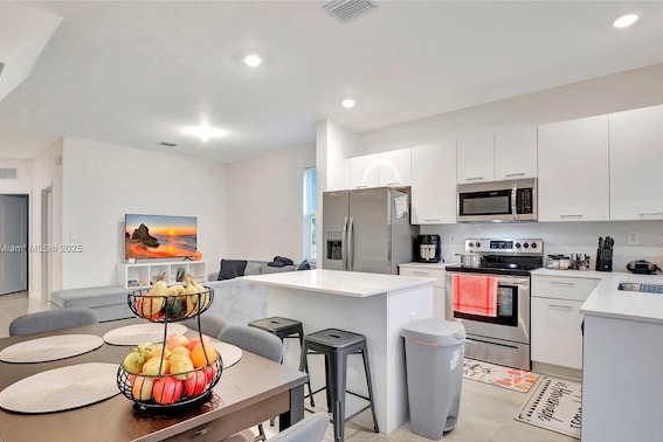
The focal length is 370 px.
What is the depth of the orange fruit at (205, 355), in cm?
105.8
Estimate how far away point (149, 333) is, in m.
1.748
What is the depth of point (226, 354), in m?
1.489
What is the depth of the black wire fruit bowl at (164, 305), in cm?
107.1
